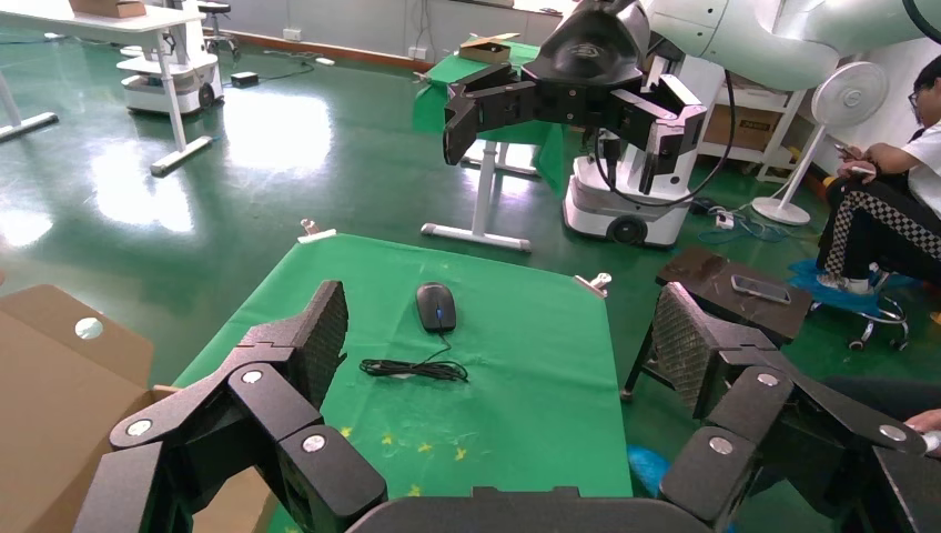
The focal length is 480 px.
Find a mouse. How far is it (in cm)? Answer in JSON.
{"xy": [436, 299], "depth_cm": 77.4}
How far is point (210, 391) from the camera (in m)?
0.102
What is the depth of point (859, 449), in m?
0.091
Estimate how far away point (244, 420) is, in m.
0.100
